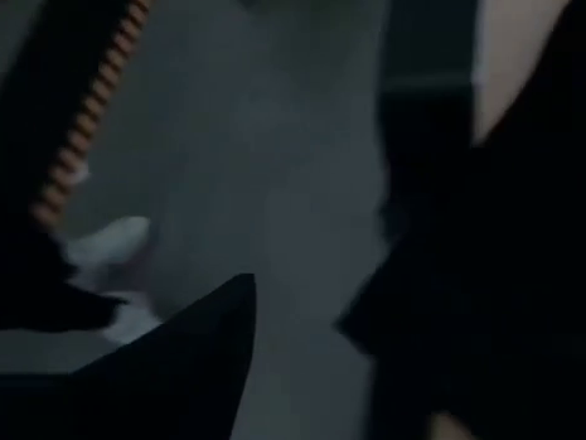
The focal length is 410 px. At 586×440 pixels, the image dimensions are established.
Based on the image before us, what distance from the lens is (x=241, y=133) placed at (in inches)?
47.17

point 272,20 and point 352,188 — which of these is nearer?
point 352,188

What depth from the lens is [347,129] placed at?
1104mm

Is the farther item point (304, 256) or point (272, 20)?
point (272, 20)

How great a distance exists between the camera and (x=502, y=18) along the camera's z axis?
151mm

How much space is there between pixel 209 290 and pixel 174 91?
25.94 inches

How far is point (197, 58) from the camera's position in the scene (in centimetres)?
133.1

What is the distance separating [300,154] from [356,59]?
1.058ft

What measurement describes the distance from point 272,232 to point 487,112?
0.942 meters

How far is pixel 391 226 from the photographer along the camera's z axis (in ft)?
0.444

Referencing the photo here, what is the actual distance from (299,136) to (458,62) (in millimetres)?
1065

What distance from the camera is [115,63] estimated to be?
140.0cm

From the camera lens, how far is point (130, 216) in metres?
1.148

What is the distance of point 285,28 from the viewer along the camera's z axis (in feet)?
4.164

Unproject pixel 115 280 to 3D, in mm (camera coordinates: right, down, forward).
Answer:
(-489, 167, 1148)

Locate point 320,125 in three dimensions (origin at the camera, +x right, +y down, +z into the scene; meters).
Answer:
(0.077, -0.261, 1.132)

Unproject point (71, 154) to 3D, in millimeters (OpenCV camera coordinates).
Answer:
(-701, -207, 1320)

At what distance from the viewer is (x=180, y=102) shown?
1.292 metres

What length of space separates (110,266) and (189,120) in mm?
485

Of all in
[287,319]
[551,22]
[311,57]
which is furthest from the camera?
[311,57]

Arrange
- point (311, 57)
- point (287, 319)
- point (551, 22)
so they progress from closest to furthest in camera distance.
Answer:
point (551, 22) < point (287, 319) < point (311, 57)

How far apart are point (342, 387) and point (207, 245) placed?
501 millimetres

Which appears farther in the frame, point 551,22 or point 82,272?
point 82,272
